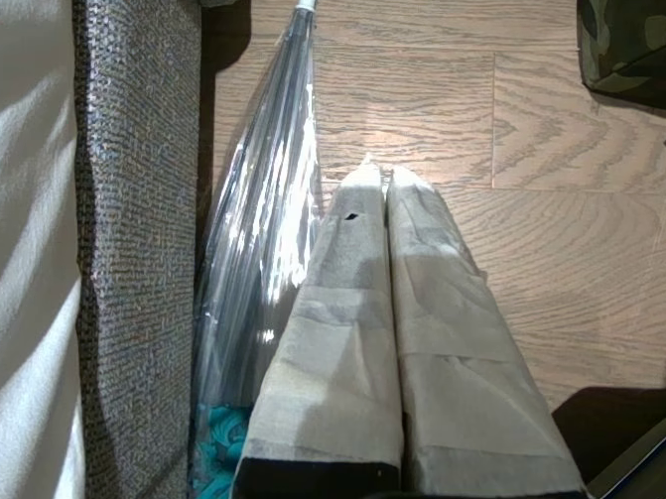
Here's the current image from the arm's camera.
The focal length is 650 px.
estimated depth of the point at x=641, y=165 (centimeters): 61
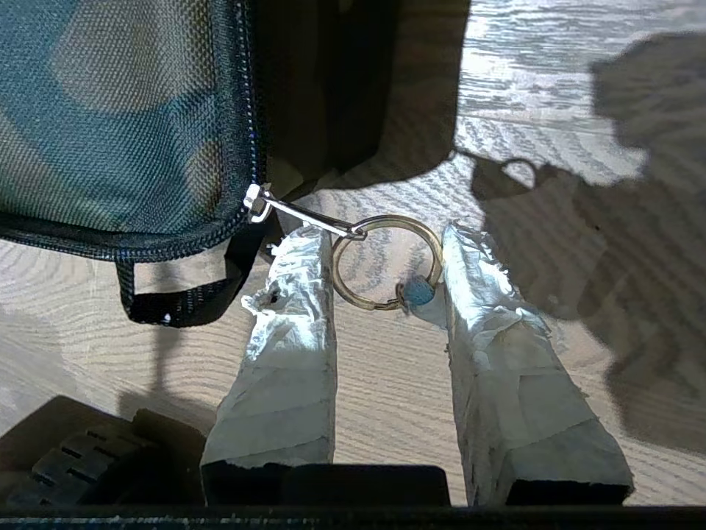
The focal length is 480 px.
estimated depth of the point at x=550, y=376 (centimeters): 8
